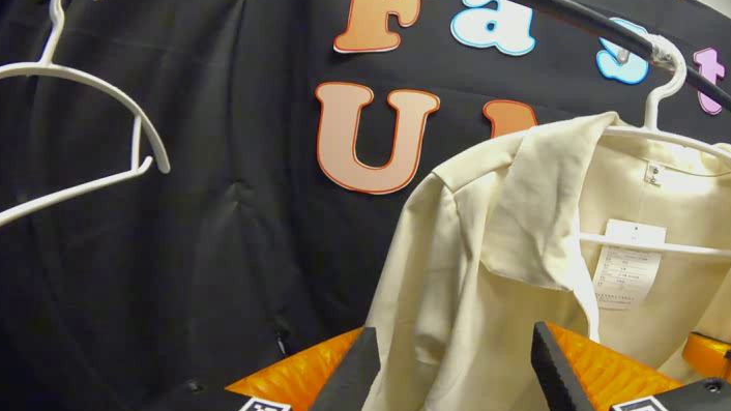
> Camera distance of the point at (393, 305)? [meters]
~0.304 m
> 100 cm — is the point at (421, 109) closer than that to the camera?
Yes
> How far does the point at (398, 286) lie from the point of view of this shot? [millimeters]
~302 mm
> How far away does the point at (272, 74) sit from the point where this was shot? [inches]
~37.5 in
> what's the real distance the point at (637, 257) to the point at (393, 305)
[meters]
~0.223 m
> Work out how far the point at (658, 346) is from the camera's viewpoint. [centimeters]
~18.8 cm
